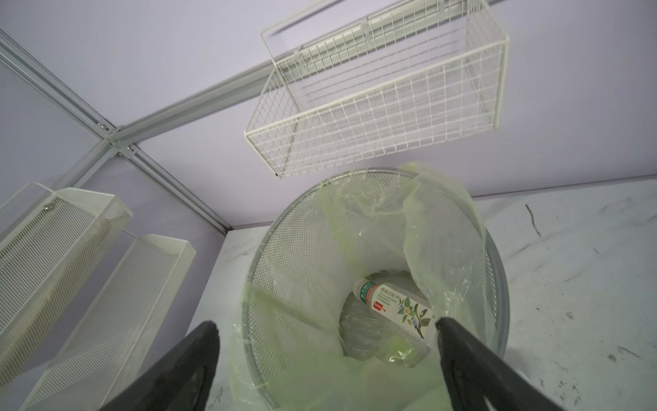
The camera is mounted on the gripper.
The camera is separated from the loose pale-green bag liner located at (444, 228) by 21.8cm.
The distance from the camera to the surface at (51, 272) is 34.3cm.
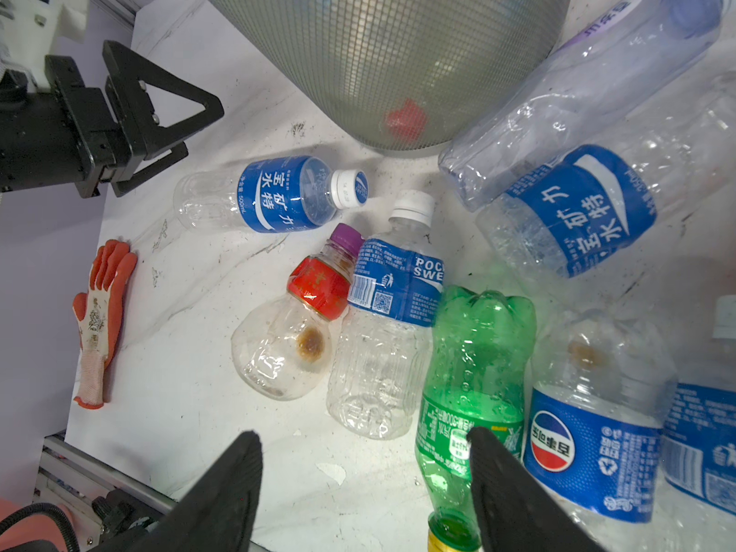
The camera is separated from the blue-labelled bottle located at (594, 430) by 15.4cm.
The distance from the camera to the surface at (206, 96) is 24.2cm.
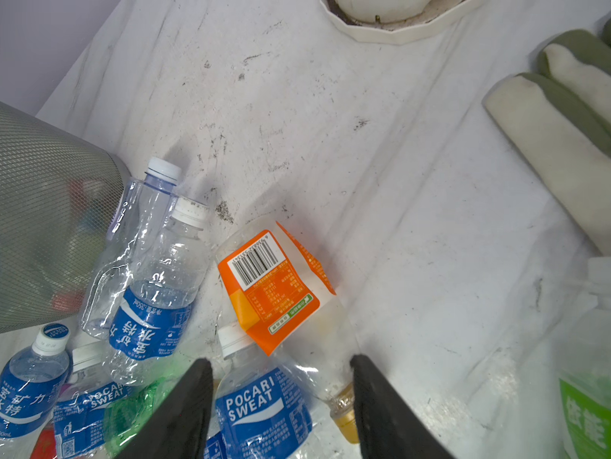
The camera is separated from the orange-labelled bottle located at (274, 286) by 18.8cm.
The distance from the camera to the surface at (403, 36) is 21.8cm.
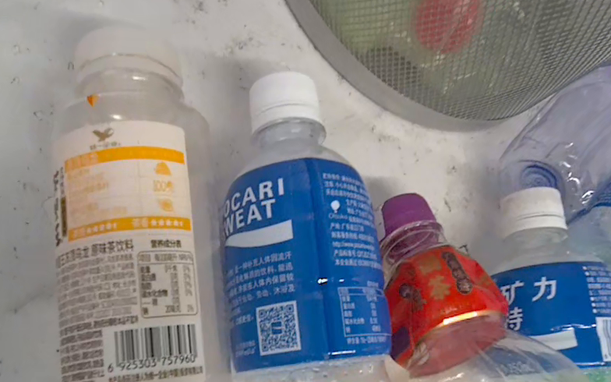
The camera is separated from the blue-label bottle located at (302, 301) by 18.1cm.
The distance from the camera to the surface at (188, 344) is 16.5cm.
